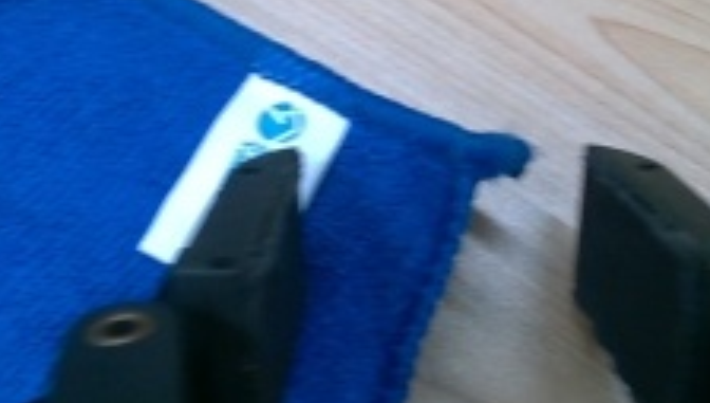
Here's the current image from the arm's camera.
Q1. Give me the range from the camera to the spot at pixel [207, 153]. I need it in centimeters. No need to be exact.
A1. Approximately 11 centimeters.

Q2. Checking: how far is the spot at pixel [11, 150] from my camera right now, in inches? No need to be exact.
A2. Approximately 5 inches.

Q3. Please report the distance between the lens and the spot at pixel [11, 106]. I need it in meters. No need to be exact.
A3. Approximately 0.12 meters.

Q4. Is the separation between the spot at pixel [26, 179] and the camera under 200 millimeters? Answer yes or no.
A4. Yes.

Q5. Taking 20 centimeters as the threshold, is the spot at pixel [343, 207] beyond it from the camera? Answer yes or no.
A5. No.

